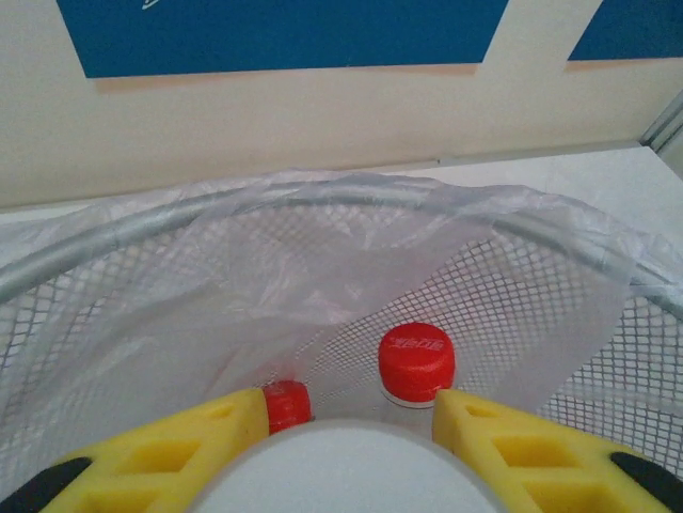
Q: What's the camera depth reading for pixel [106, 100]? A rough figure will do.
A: 0.40 m.
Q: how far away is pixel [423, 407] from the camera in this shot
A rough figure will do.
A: 0.15 m.
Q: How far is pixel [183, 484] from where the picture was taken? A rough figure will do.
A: 0.06 m.
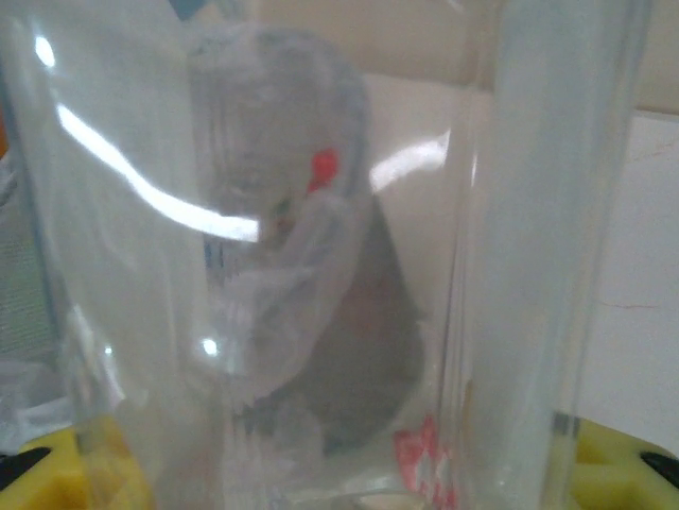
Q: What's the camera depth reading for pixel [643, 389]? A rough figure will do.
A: 0.33 m.
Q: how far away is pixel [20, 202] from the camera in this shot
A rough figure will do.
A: 0.29 m.
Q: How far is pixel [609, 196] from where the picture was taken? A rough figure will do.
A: 0.43 m.
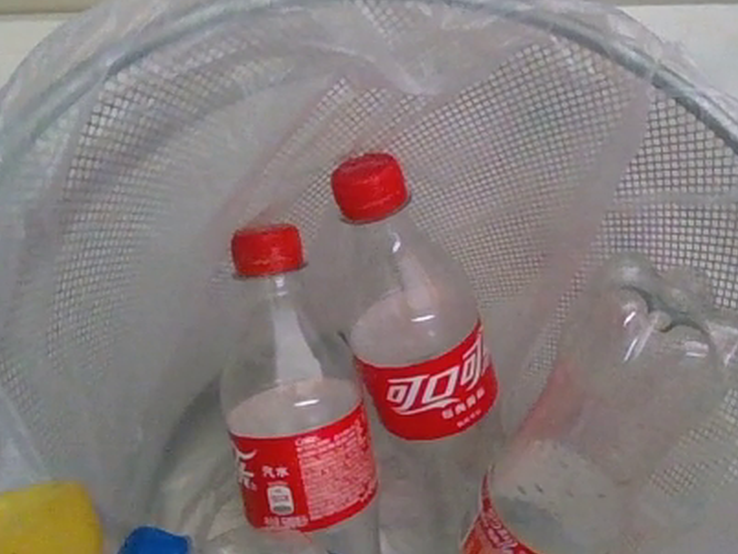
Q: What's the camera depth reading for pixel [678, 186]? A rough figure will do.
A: 0.26 m.
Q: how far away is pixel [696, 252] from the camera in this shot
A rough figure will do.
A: 0.26 m.
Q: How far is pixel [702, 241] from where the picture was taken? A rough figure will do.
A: 0.26 m.
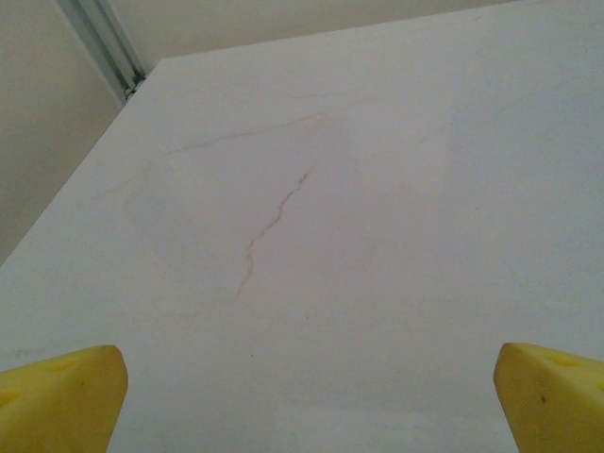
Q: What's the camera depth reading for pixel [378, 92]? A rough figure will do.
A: 0.29 m.
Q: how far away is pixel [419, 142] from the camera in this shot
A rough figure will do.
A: 0.24 m.
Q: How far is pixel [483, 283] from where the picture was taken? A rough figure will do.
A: 0.17 m.
